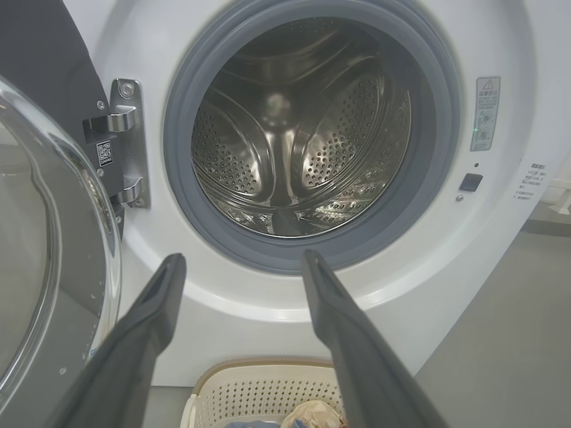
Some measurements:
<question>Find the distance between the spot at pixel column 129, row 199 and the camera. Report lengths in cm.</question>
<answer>29.0 centimetres</answer>
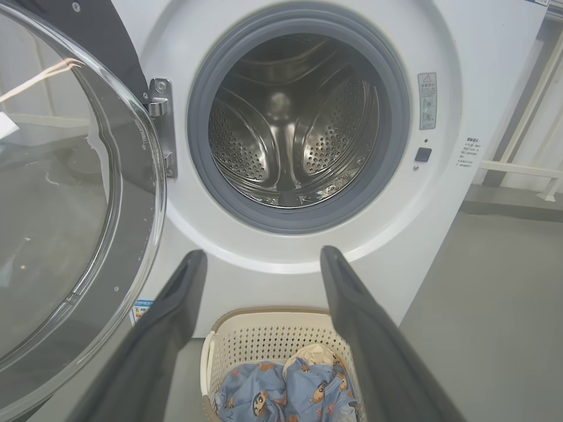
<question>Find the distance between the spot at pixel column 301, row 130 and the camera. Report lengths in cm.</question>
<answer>75.9 centimetres</answer>
